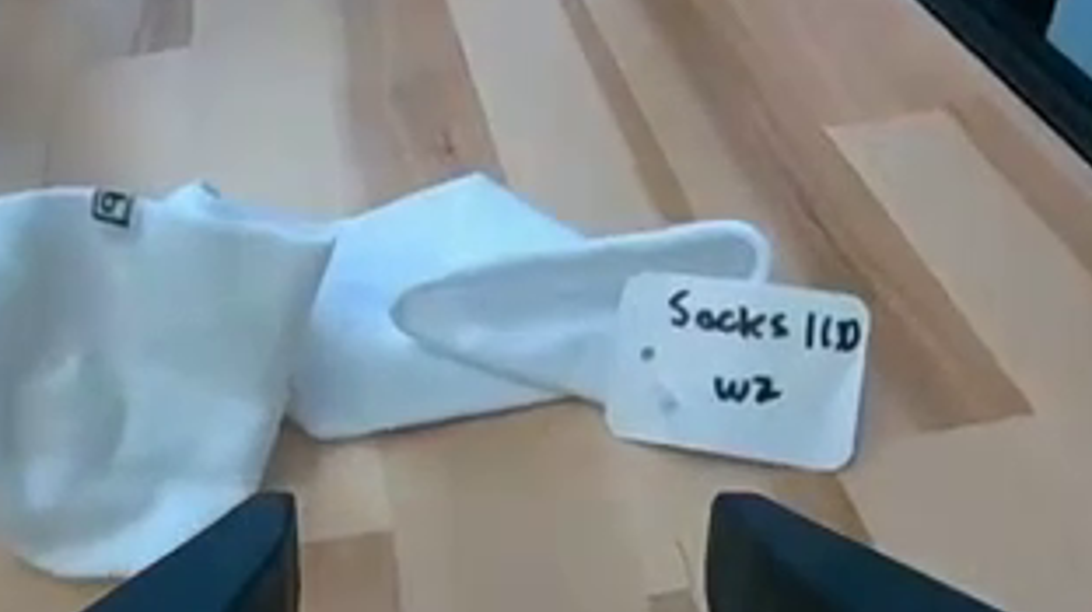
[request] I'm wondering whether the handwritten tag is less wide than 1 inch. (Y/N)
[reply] N
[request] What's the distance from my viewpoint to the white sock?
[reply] roughly 8.8 inches
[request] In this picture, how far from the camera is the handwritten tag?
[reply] roughly 8.8 inches
